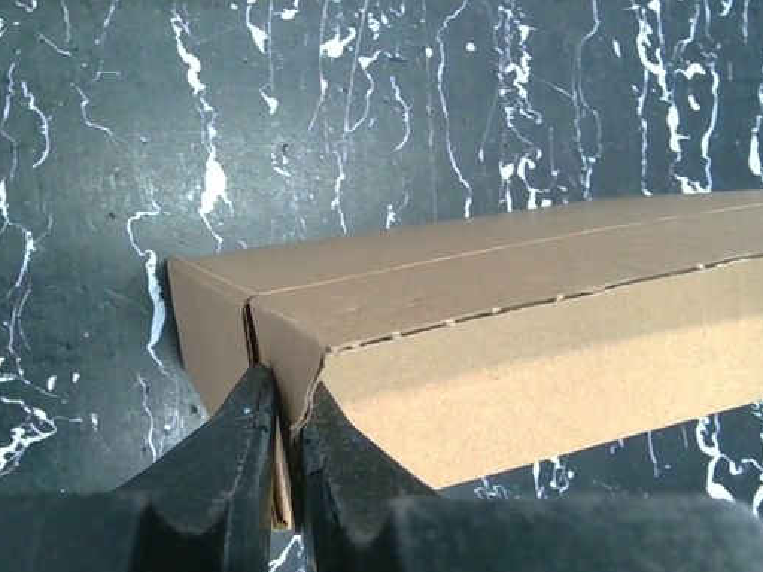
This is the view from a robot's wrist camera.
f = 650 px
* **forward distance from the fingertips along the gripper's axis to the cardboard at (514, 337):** 1.7 cm
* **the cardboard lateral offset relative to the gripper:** right: 5.9 cm
